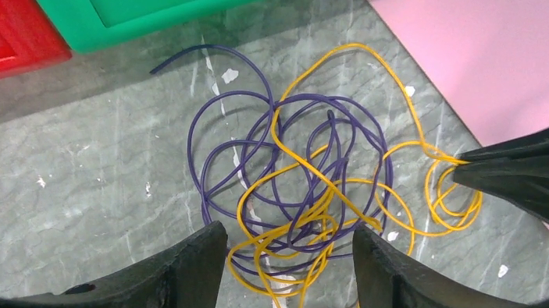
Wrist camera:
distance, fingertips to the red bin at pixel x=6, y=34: 13 cm
